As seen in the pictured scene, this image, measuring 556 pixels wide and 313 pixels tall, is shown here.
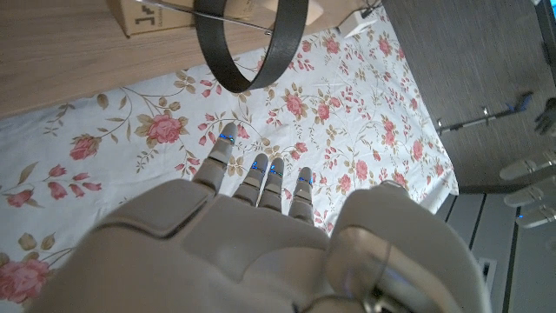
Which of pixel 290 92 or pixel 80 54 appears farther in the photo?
pixel 290 92

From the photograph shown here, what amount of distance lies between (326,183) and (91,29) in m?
0.540

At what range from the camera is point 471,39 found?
138.0cm

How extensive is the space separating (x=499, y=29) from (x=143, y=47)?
6.789ft

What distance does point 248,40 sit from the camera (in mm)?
453

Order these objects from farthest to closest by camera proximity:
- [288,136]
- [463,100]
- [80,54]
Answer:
1. [463,100]
2. [288,136]
3. [80,54]

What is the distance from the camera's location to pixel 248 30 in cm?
41.7

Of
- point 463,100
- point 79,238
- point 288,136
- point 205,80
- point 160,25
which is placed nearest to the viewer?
point 160,25

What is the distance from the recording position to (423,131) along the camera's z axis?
879mm

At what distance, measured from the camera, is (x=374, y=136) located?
704 millimetres

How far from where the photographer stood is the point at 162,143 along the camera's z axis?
38.3cm

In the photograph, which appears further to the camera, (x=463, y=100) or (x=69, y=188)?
(x=463, y=100)

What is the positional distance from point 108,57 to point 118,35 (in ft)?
0.145

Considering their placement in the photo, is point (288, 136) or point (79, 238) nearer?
point (79, 238)

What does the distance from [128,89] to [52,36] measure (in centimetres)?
16.4

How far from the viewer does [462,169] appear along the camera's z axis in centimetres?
186.8

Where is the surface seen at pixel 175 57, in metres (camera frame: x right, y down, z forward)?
(-0.188, -0.179, 0.360)

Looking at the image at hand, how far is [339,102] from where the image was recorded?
63.9 centimetres

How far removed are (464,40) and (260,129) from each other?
6.040 feet

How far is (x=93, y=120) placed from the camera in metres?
0.335

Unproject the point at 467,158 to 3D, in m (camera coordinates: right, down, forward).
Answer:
(1.810, -0.024, 1.807)

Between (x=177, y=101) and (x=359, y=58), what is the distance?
2.142ft

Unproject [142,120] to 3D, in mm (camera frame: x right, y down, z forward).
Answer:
(-256, -73, 370)
